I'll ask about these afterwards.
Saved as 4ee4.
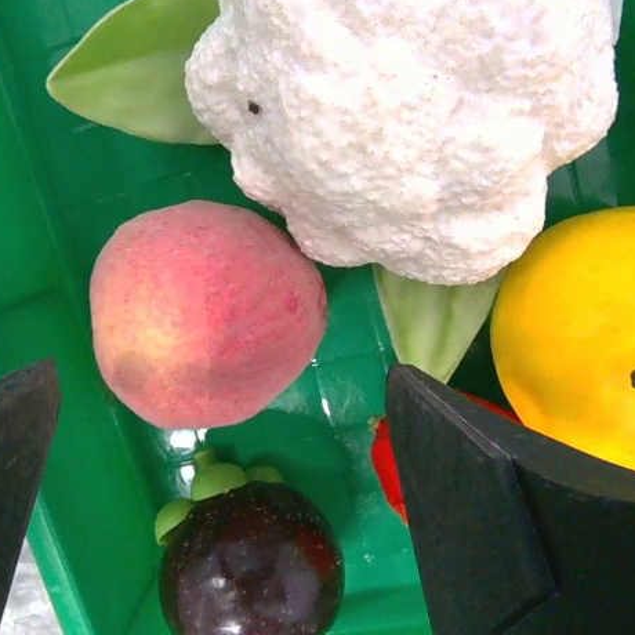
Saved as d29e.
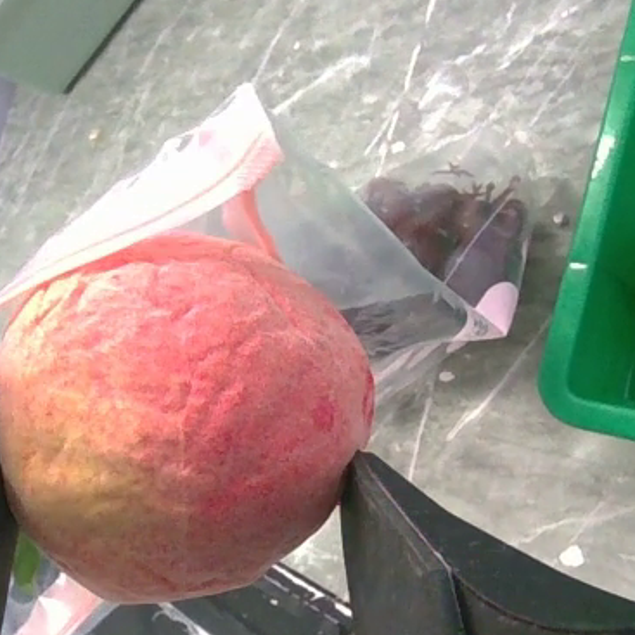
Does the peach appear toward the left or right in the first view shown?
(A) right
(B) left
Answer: (B)
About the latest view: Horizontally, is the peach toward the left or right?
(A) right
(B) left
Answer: (B)
